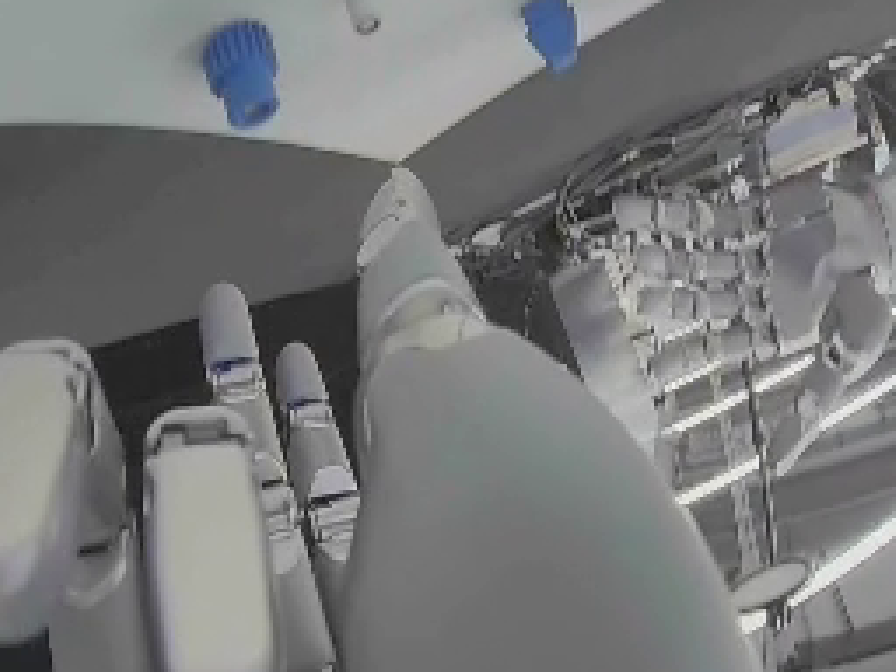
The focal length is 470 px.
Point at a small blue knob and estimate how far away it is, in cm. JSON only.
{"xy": [239, 61], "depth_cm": 11.1}
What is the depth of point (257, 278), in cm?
39.1
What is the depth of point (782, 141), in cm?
65.1
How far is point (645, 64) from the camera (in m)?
0.275
